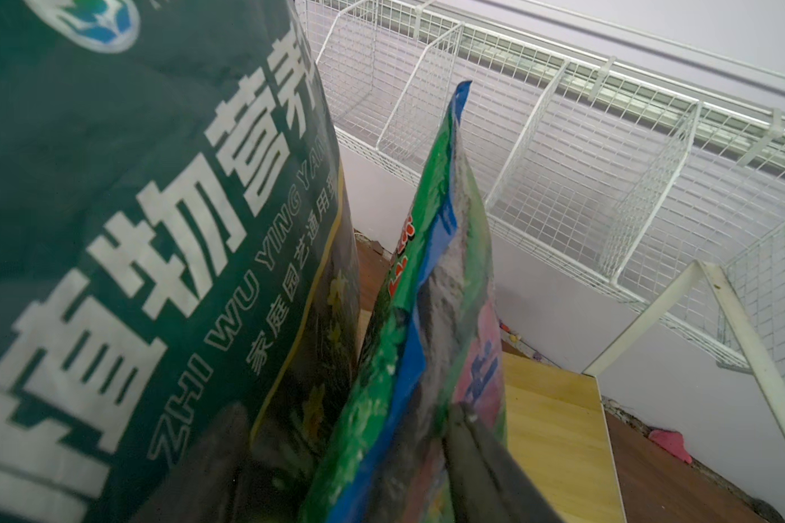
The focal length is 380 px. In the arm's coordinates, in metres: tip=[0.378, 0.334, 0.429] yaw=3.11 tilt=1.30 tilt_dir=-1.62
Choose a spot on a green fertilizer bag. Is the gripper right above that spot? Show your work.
Green fertilizer bag: pixel (82, 255)
Spot straight below the gripper: (346, 427)
Error right in the picture ~ -0.055 m
Error up in the picture ~ 0.011 m
Picture right, in the arm's axes = (cos(yaw), sin(yaw)) = (cos(3.11), sin(3.11)) = (-1.000, 0.032)
Picture up, in the arm's axes = (-sin(yaw), cos(yaw)) = (-0.032, -1.000)
Move = error right * picture right + error up * picture up = -0.055 * (-1.000, 0.032) + 0.011 * (-0.032, -1.000) = (0.055, -0.013) m
Goal = tip + move = (0.378, 0.334) + (0.055, -0.013) = (0.433, 0.321) m
Distance to move = sqrt(0.055**2 + (-0.013)**2) = 0.057 m
Lined up (within 0.02 m)? 0.057 >= 0.02, so no
